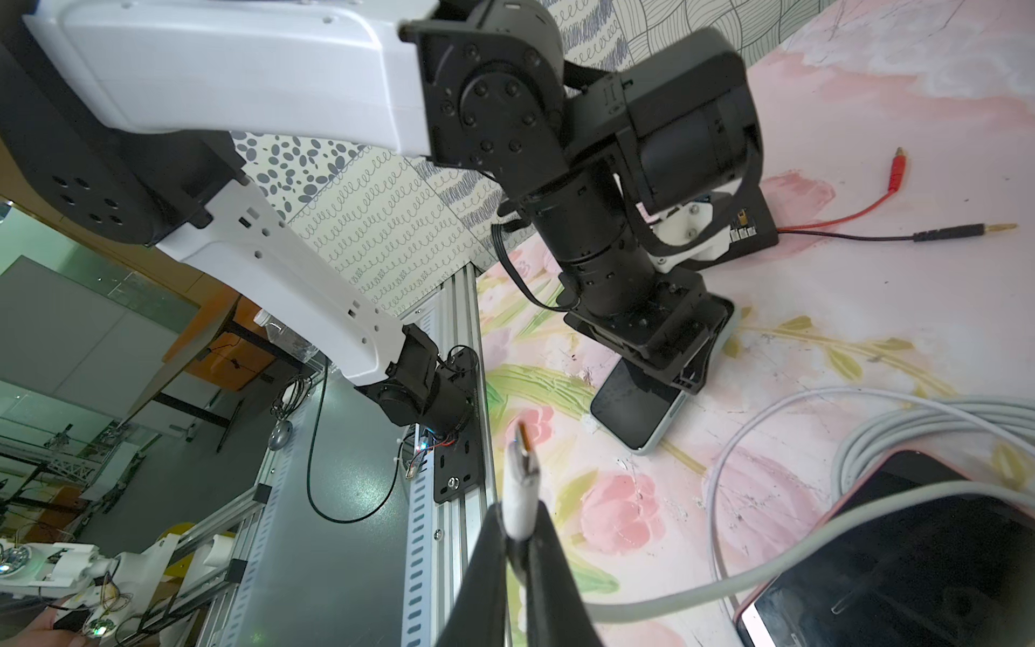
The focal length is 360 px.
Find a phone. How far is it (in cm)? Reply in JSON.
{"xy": [634, 405], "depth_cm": 33.7}
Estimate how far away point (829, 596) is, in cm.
20.1
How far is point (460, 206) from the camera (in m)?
0.64
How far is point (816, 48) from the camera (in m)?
0.45
